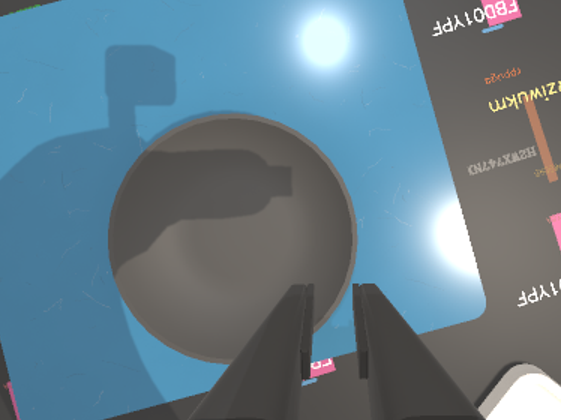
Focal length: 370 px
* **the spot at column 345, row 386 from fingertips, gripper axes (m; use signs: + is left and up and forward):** -0.009, -0.139, +0.112
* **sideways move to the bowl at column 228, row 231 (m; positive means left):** +0.066
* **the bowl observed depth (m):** 0.235
